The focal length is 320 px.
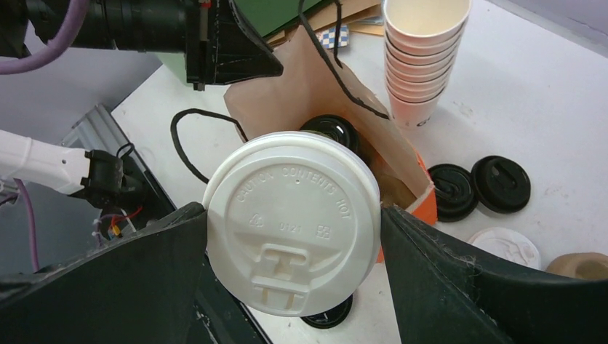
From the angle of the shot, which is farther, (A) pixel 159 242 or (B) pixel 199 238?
(B) pixel 199 238

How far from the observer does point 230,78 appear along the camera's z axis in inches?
12.29

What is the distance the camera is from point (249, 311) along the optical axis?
0.514 metres

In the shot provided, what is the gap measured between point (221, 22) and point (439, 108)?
41.7cm

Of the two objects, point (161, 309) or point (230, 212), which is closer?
point (161, 309)

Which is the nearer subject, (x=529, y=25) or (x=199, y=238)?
(x=199, y=238)

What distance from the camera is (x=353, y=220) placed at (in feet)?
0.438

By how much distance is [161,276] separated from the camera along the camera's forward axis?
0.316ft

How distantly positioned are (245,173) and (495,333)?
3.80 inches

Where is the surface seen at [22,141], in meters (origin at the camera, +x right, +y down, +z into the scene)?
(-0.398, -0.043, 0.436)

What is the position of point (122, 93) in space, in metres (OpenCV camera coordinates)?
(-0.458, -0.198, 0.783)

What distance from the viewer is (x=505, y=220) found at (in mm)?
466

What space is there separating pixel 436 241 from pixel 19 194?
0.942 metres

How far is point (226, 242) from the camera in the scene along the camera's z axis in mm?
138

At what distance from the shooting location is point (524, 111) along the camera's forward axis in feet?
1.679

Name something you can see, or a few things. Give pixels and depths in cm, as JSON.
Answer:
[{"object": "bag", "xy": [300, 82], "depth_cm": 38.9}]

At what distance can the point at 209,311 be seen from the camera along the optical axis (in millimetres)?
526

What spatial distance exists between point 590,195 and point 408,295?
1.655 ft
